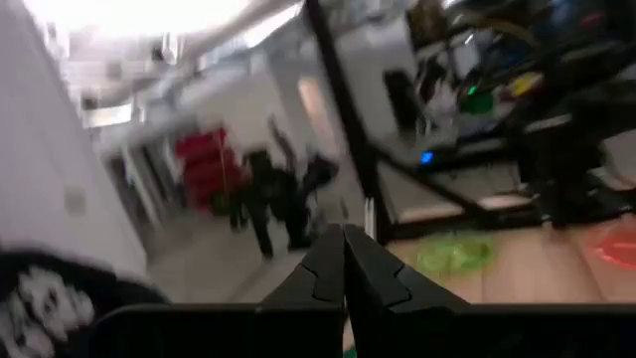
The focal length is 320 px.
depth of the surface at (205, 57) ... 3.585 m.
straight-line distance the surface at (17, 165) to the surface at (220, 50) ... 2.584 m.
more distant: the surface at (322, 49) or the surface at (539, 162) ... The surface at (322, 49).
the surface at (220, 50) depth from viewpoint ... 3.587 m.
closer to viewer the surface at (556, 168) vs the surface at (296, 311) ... The surface at (296, 311).
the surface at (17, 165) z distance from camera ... 1.426 m.
